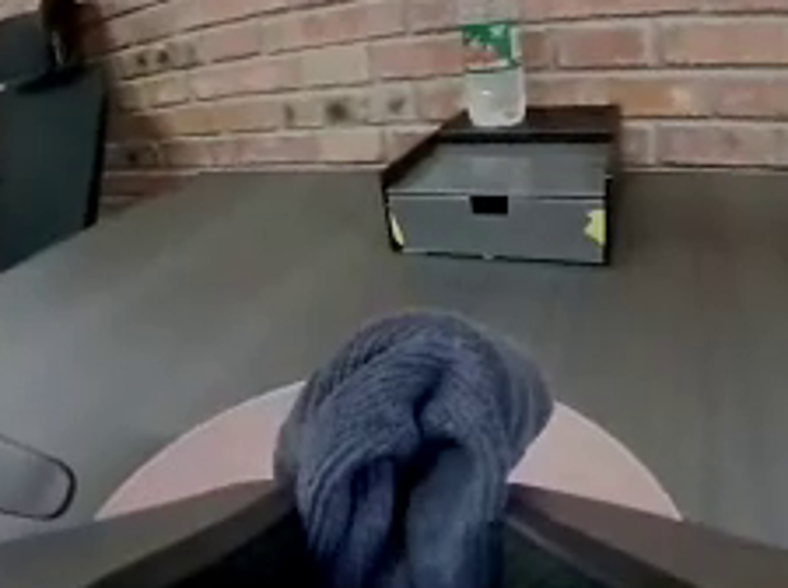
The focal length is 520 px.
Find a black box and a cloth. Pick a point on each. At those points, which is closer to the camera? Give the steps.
Black box: pixel (530, 187), depth ≈ 42.9 cm
Cloth: pixel (408, 439), depth ≈ 8.6 cm
Compare the depths: 8.6 < 42.9
Closer: cloth
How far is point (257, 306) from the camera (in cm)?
44.2
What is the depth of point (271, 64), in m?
0.773
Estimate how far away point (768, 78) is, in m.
0.504
